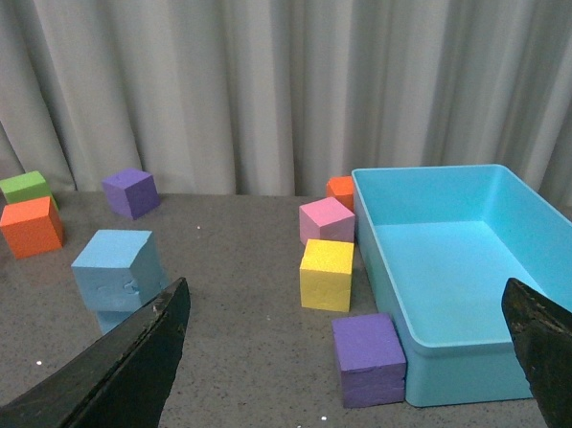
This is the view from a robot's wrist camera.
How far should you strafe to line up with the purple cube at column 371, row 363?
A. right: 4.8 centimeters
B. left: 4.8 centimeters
A
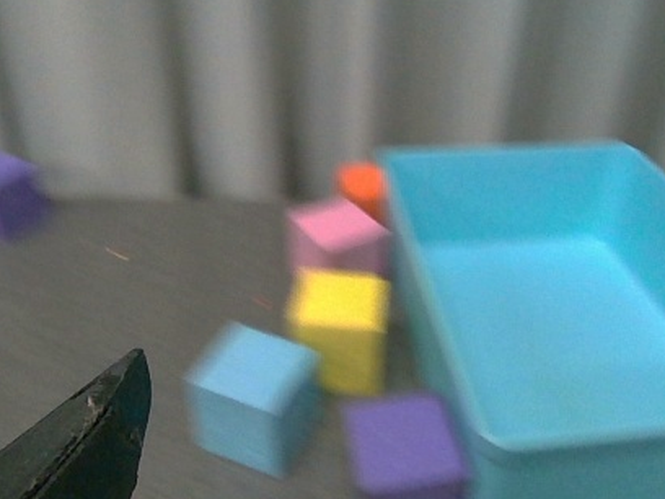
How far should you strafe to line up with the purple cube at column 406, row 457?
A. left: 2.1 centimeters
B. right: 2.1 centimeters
B
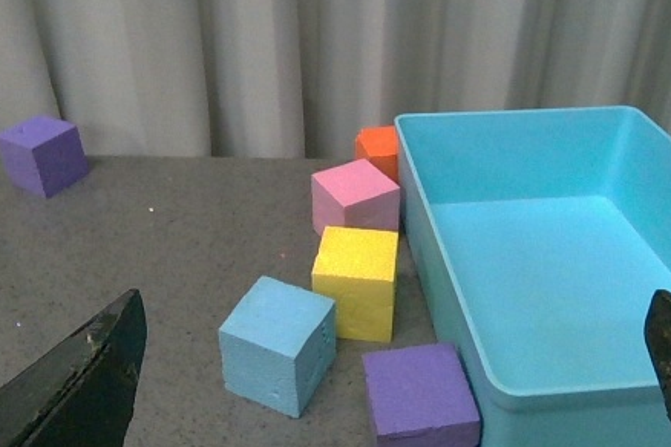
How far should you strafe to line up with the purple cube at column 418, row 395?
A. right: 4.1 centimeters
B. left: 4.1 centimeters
A
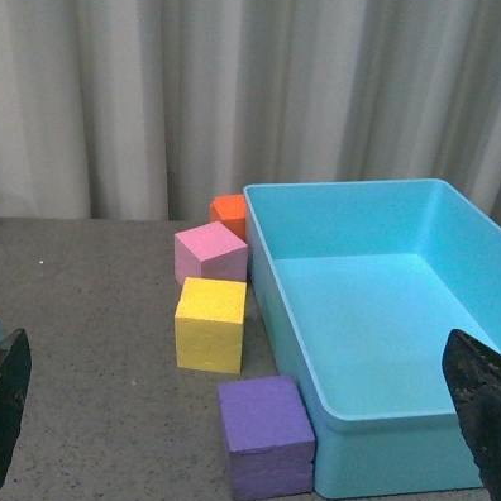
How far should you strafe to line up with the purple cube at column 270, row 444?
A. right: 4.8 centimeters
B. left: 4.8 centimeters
A
